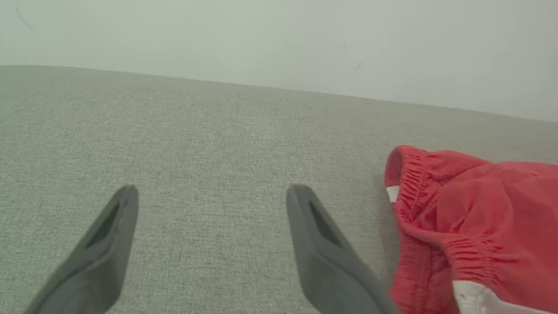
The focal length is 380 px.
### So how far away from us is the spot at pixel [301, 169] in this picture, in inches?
12.6 inches

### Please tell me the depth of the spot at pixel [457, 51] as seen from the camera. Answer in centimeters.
74.0 centimeters

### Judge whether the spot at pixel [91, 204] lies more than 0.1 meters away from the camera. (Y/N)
Y

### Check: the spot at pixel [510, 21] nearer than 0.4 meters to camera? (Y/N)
N

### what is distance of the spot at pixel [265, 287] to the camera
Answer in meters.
0.217 meters

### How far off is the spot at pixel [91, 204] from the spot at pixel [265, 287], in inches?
5.2 inches

